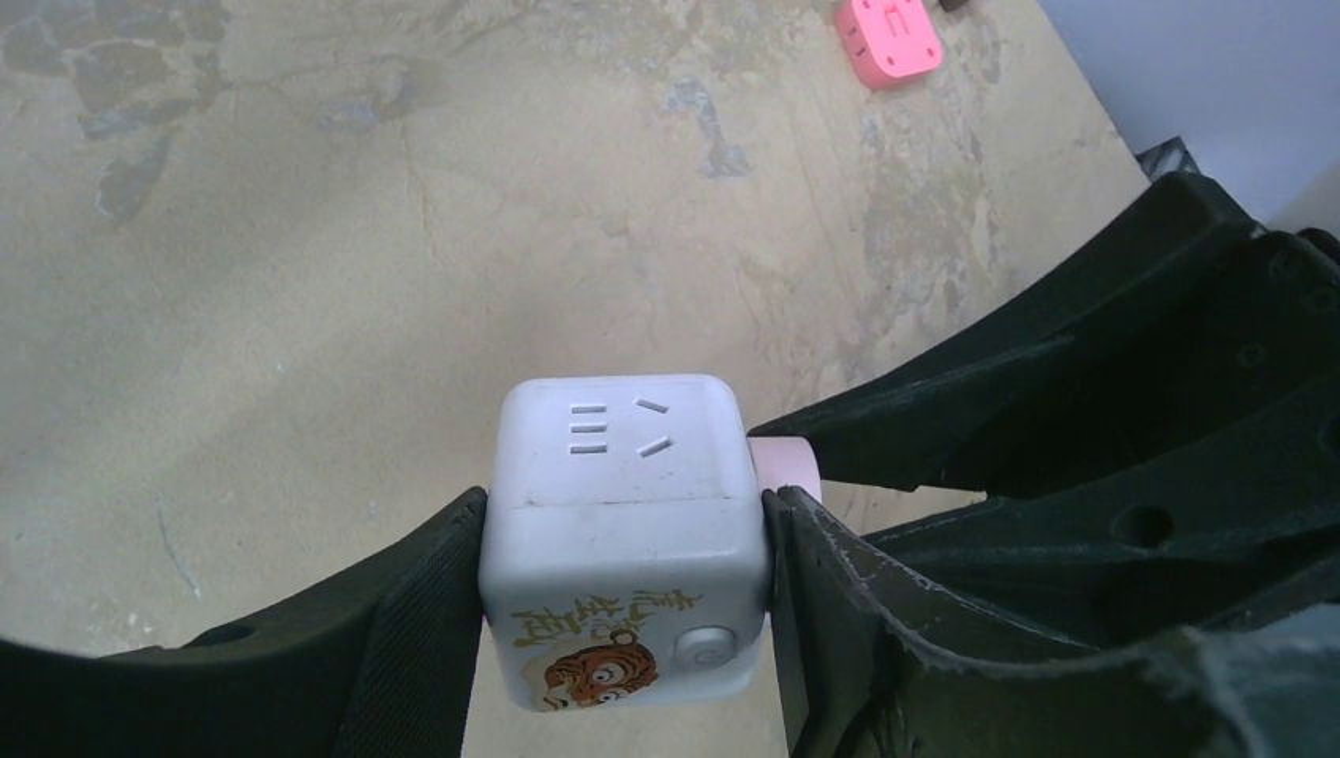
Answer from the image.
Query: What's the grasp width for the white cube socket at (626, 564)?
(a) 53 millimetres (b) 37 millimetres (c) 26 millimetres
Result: (a)
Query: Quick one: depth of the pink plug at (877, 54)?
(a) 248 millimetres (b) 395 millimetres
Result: (b)
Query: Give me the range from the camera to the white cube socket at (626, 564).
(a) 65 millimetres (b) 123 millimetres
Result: (b)
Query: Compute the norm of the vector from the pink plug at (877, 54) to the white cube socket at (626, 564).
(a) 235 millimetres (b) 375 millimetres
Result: (b)
